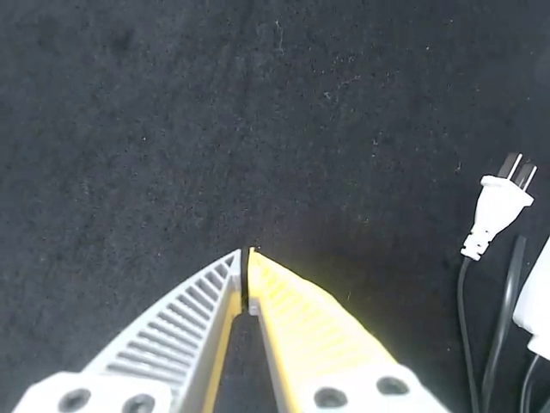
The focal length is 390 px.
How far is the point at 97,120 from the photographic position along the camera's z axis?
183 mm

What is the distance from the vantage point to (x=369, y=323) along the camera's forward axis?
0.585ft

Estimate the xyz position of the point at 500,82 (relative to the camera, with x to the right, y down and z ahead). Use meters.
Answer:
(0.119, -0.060, 0.199)

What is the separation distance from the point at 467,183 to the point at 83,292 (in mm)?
185

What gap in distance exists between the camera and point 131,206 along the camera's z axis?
0.586 ft

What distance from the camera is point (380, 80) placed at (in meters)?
0.195

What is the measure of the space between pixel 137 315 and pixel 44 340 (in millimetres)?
41

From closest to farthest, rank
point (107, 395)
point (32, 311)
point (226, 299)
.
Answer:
point (107, 395) → point (226, 299) → point (32, 311)

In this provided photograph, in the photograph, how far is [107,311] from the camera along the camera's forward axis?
17.2 centimetres

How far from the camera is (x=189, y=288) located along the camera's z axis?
109 millimetres

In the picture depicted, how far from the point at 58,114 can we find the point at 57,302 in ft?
0.279

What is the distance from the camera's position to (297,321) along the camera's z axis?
0.324ft

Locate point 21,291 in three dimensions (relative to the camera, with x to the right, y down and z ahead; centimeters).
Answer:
(-10.6, 3.9, 17.1)

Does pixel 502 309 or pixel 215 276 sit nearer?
pixel 215 276

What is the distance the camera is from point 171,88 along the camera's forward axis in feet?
0.615

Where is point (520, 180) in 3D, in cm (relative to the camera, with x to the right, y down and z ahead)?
(12.4, -1.0, 19.1)

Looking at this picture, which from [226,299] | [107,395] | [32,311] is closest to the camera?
[107,395]

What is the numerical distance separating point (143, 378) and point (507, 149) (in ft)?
0.637

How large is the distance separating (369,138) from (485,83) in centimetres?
6.7

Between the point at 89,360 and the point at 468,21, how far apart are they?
244 mm

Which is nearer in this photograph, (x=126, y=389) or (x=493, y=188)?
(x=126, y=389)

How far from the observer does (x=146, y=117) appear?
0.606 feet

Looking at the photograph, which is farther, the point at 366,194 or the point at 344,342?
the point at 366,194
